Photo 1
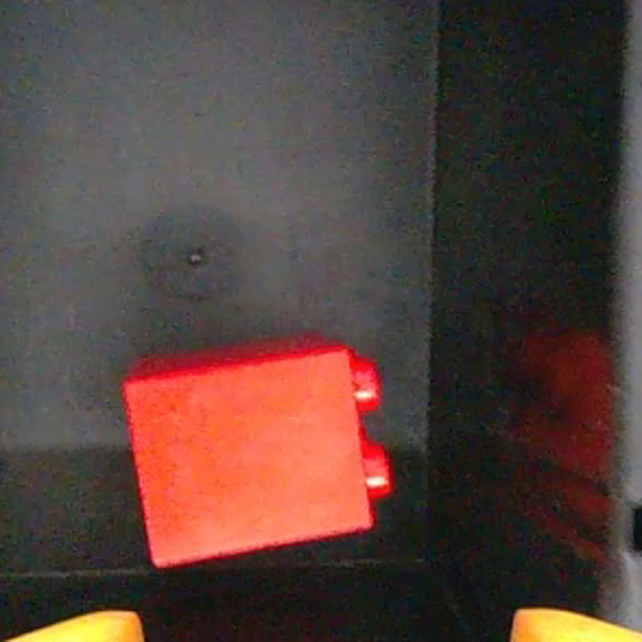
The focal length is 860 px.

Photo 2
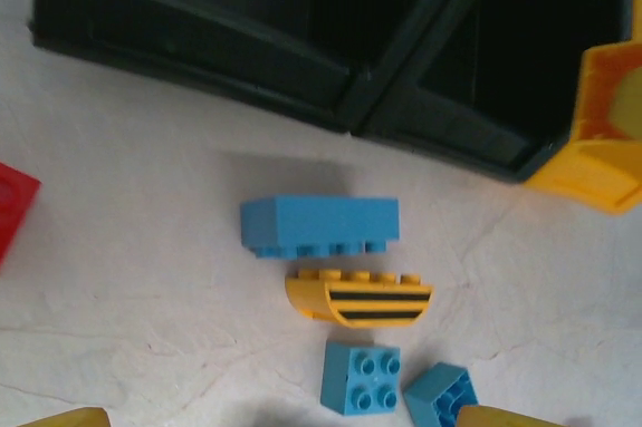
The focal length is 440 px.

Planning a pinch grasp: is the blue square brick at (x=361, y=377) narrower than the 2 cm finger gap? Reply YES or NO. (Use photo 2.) NO
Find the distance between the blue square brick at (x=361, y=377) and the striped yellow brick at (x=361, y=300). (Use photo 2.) I'd say 4.1 cm.
